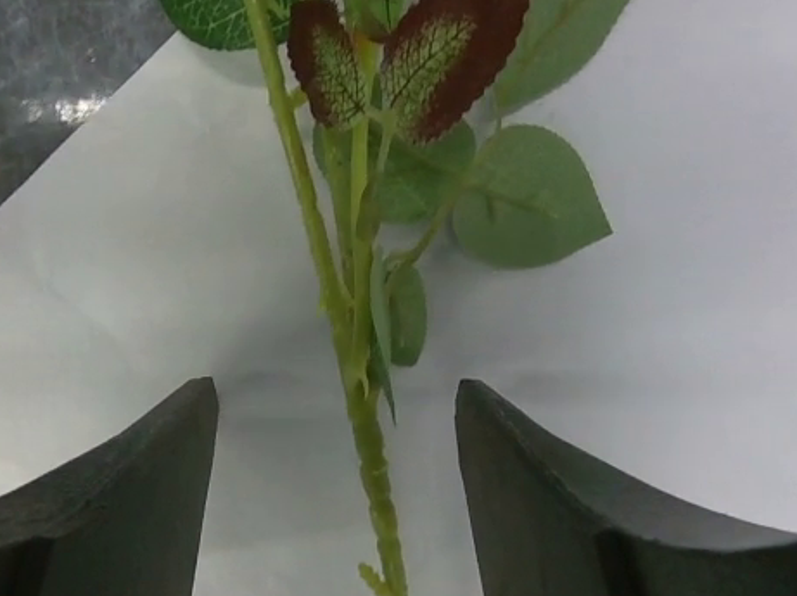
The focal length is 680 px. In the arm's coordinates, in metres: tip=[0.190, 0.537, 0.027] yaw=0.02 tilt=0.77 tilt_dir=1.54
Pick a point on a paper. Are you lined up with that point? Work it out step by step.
Paper: pixel (714, 348)
Spot straight below the gripper: (333, 388)
Offset right in the picture ≈ 0.092 m
Offset up in the picture ≈ 0.009 m
Picture right, in the arm's axes = (cos(yaw), sin(yaw)) = (cos(0.02), sin(0.02)) = (1.000, 0.020)
Picture up, in the arm's axes = (-sin(yaw), cos(yaw)) = (-0.020, 1.000)
Move = offset right × picture right + offset up × picture up = 0.092 × (1.000, 0.020) + 0.009 × (-0.020, 1.000) = (0.092, 0.011) m
New position = tip + move = (0.190, 0.537) + (0.092, 0.011) = (0.282, 0.548) m
Distance to move = √(0.092² + 0.011²) = 0.093 m
Lined up (within 0.02 m)? 0.093 ≥ 0.02, so no
